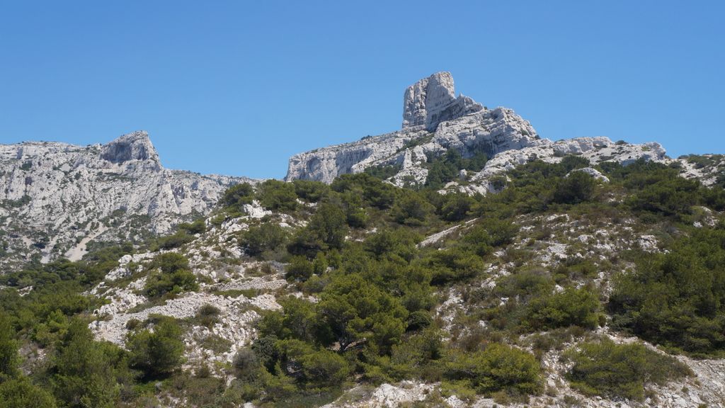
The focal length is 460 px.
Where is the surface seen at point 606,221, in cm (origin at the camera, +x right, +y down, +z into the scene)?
(1967, 140, 3731)

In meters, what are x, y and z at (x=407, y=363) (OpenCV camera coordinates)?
(2.08, 7.37, 21.44)

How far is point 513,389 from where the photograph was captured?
61.2 feet

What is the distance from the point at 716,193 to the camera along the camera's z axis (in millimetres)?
41188

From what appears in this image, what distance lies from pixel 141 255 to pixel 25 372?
27571mm

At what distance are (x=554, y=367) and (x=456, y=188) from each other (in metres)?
48.2

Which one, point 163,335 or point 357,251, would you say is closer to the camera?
point 163,335

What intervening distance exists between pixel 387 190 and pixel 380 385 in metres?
43.0

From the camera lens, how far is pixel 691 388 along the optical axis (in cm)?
1848

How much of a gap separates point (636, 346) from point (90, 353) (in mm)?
23871

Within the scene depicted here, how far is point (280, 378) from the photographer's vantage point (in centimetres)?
2233

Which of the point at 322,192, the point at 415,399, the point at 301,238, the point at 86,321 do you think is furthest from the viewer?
the point at 322,192

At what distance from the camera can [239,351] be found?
83.3 feet

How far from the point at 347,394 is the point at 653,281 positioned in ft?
58.8

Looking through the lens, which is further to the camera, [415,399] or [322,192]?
[322,192]

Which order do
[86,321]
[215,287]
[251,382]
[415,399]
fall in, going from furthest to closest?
[215,287]
[86,321]
[251,382]
[415,399]

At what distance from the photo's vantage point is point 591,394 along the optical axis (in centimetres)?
1861

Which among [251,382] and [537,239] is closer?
[251,382]

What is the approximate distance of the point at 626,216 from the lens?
125 feet

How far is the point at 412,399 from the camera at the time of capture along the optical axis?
751 inches

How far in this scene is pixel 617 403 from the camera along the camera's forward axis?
59.1 feet

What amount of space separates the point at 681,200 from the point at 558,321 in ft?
76.8

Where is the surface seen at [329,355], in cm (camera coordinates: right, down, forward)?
(-157, 721, 2208)
